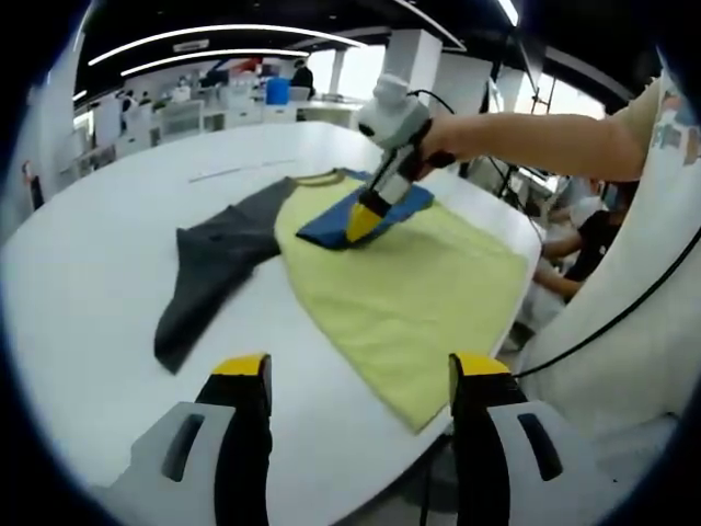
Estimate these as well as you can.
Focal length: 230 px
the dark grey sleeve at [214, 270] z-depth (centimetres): 20.8
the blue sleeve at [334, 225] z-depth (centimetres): 31.9
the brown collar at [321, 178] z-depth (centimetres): 45.0
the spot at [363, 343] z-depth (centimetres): 19.1
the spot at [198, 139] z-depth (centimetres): 67.3
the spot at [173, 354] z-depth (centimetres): 14.0
